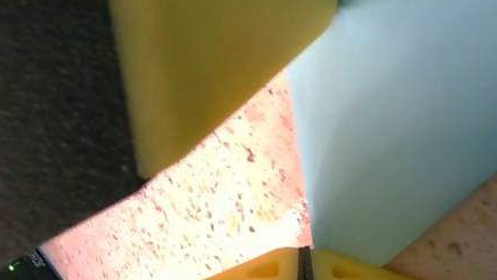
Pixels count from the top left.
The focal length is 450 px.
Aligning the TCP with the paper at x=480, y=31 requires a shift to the right.
